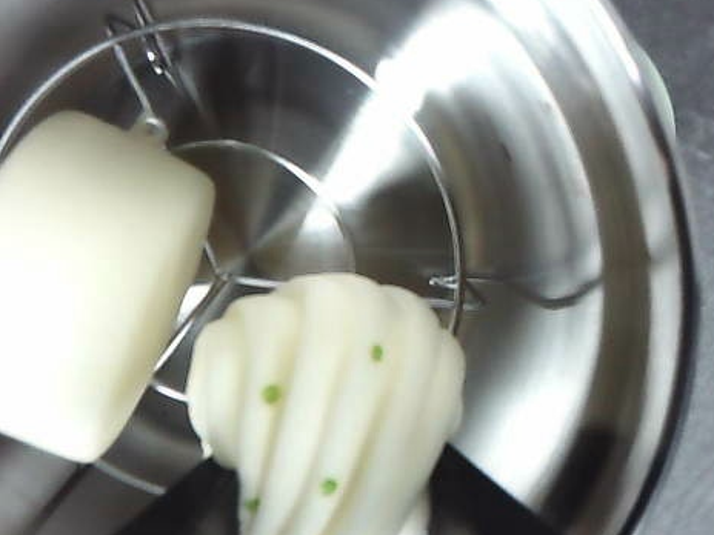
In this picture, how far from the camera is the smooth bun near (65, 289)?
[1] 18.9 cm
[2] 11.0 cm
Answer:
[2]
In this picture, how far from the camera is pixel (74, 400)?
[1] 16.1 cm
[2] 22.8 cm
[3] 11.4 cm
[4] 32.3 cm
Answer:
[3]
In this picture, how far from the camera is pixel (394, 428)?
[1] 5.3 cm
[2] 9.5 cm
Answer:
[2]
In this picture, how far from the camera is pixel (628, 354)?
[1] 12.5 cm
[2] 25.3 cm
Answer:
[1]
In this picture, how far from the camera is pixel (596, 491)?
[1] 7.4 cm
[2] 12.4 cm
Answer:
[2]
